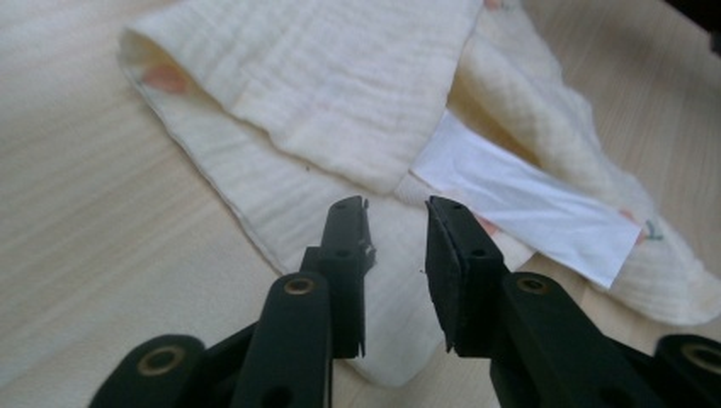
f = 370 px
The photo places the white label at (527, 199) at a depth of 163 mm.
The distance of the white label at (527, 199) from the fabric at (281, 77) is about 122 mm.
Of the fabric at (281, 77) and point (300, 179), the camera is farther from the fabric at (281, 77).
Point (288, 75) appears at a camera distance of 163 mm.
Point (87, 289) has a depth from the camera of 105 mm.
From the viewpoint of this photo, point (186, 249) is 118 mm away.
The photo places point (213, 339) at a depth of 109 mm.
